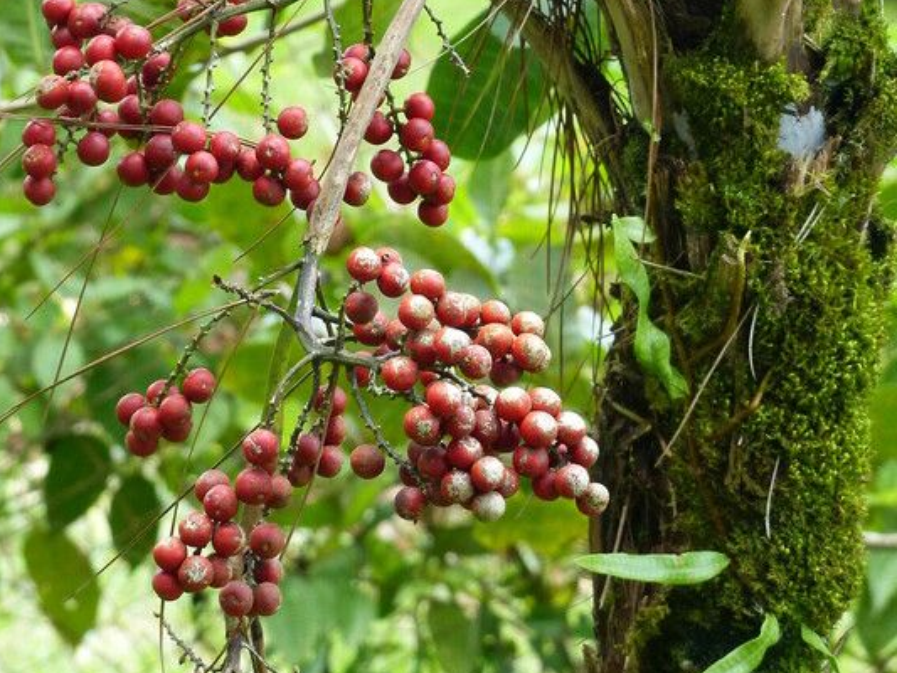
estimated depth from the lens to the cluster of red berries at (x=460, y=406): 84.0 centimetres.
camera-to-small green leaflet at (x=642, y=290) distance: 97.0 centimetres.
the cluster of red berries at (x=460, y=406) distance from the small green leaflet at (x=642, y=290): 16.1 centimetres.
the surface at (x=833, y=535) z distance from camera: 99.3 centimetres.
